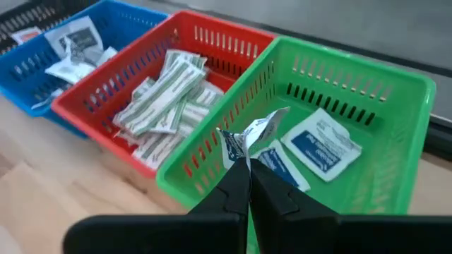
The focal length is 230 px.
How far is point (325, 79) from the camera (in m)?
0.19
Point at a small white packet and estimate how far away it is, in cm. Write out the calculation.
Location: (318, 140)
Opposite edges: (301, 122), (346, 167)
Apparent span = √((346 - 301)² + (167 - 122)²) = 64 px
Real span ≈ 5.0 cm
Depth = focal length · real span / apparent span = 230 · 5.0 / 64 = 18.0 cm
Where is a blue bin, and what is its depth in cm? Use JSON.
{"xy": [123, 20], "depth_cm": 27.6}
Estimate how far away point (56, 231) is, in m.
0.17
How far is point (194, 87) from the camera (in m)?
0.21
